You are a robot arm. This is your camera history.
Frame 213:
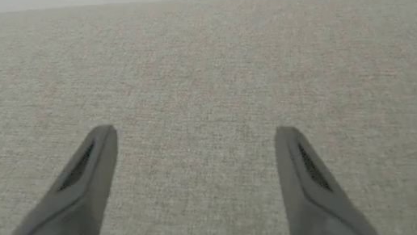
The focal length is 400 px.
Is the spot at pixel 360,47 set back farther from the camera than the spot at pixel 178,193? yes
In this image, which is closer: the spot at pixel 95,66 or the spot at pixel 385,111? spot at pixel 385,111
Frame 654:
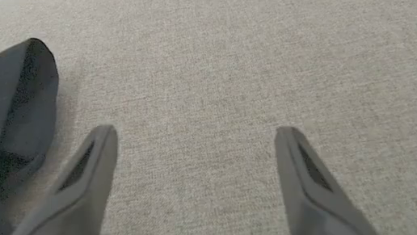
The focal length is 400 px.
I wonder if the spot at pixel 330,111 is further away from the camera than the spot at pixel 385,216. yes
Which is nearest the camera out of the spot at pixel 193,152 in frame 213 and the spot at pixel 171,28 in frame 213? spot at pixel 193,152 in frame 213
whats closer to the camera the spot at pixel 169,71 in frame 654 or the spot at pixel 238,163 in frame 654 spot at pixel 238,163 in frame 654
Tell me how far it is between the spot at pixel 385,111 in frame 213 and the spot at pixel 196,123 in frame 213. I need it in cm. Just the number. 8.8
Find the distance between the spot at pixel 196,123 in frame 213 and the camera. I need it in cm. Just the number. 19.5
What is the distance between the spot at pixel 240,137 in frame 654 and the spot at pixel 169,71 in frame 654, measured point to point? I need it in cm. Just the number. 6.8
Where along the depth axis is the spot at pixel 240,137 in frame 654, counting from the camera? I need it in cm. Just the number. 19.4
